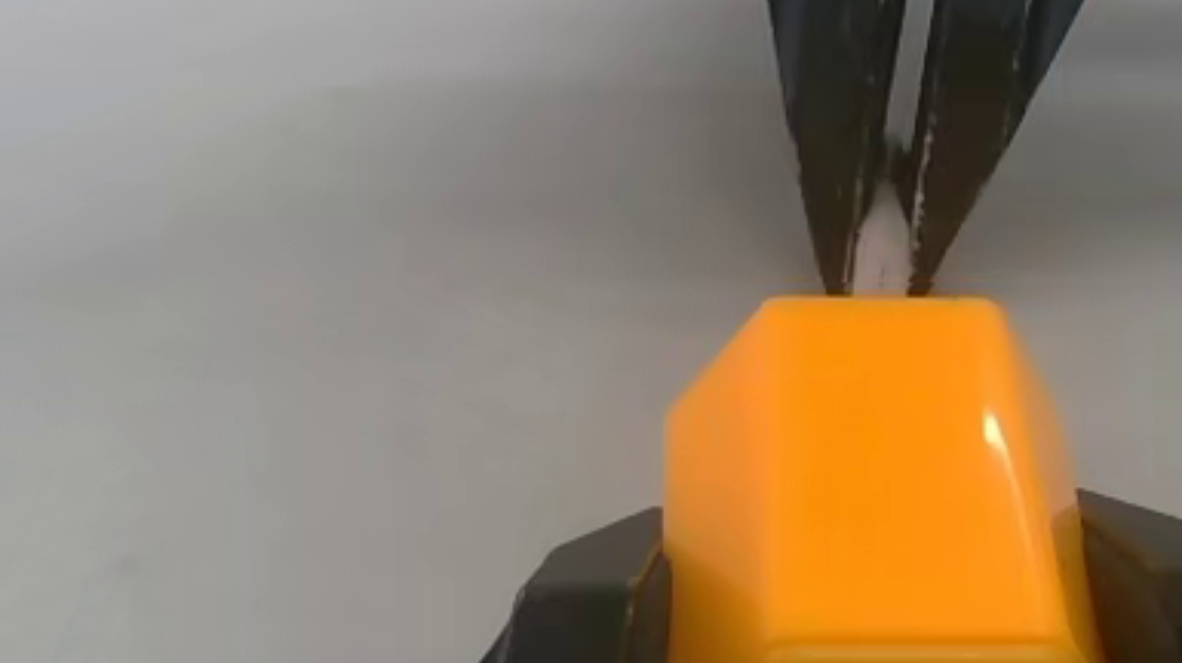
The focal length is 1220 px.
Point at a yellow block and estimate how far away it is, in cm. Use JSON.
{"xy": [885, 569], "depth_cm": 7.6}
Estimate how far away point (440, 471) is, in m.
0.117
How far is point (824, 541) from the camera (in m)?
0.078
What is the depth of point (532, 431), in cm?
11.9
